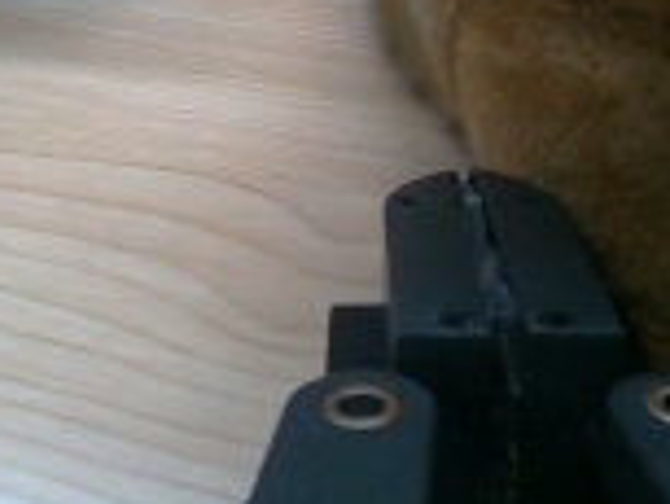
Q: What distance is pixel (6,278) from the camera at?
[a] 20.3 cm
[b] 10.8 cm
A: a
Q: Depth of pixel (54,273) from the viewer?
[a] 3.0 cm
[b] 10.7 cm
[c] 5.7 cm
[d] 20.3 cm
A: d
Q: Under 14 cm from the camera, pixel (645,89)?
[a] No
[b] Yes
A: b
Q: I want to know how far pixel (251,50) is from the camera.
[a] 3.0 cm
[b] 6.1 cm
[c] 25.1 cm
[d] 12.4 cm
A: c
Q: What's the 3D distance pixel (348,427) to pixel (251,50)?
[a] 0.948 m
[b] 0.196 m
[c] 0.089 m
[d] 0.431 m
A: b
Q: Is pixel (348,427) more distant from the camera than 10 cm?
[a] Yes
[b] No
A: b
